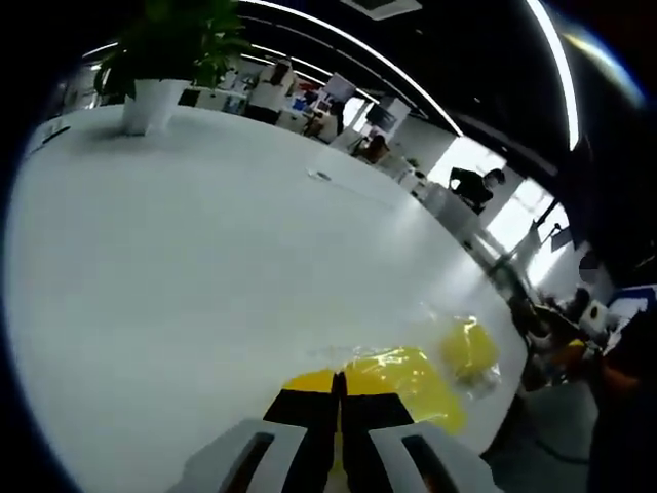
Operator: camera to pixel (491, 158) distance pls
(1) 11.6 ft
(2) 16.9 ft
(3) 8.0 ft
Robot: (1) 11.6 ft
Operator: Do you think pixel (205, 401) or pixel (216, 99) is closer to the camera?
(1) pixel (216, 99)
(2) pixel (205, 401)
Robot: (2) pixel (205, 401)
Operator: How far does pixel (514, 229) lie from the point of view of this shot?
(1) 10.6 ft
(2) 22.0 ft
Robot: (1) 10.6 ft
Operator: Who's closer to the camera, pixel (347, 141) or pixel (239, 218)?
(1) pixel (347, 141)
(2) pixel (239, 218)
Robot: (2) pixel (239, 218)
